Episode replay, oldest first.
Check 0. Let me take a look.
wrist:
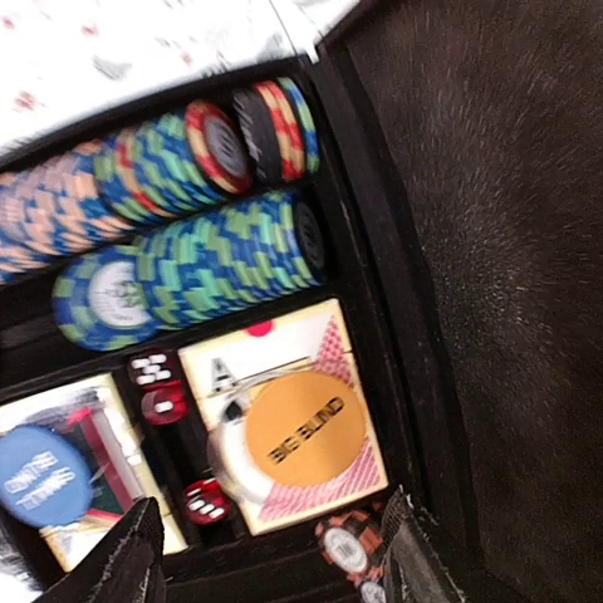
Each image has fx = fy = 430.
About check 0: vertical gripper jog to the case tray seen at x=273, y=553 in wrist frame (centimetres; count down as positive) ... +11.4
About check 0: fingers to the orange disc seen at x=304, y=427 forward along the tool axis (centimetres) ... 6.0
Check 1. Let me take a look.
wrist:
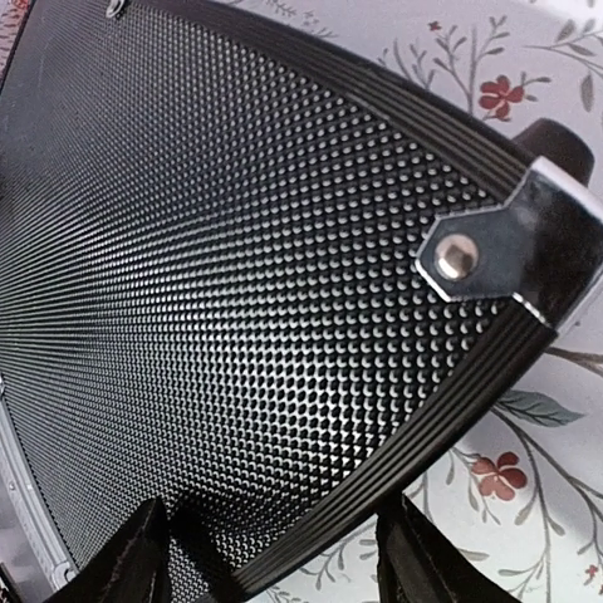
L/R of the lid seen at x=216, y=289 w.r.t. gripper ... left
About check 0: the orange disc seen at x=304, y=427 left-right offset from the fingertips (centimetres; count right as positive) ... +1.2
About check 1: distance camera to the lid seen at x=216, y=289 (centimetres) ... 8.6
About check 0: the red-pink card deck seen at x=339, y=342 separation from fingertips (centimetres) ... 8.9
